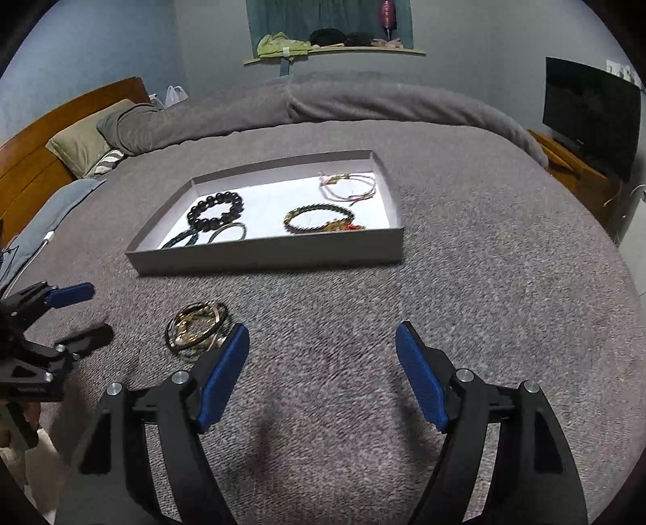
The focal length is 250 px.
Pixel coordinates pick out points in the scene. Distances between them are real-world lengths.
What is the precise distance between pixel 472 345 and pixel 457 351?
1.3cm

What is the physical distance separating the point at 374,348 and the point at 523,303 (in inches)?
5.22

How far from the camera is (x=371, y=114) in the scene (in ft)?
2.000

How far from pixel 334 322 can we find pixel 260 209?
19.2 centimetres

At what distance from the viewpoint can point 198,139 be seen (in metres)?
0.760

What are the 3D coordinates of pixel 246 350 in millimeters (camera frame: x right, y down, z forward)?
(-35, 40, 108)

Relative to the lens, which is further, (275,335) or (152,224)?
(152,224)

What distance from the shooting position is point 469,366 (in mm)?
134

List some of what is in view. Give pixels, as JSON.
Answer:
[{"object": "wooden stand", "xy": [573, 161]}]

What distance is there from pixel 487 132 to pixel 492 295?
24.60 inches

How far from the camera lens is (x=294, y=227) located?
0.256m

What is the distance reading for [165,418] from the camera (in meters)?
0.052

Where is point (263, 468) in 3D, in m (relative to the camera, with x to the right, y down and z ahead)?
(-0.034, 0.124, 0.111)

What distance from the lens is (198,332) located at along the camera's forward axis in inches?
6.93

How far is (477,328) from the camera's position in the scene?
14.9cm

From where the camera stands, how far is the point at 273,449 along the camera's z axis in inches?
4.69

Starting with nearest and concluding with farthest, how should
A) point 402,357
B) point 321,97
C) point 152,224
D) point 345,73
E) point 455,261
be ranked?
point 402,357 → point 455,261 → point 152,224 → point 321,97 → point 345,73

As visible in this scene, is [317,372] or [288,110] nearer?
[317,372]
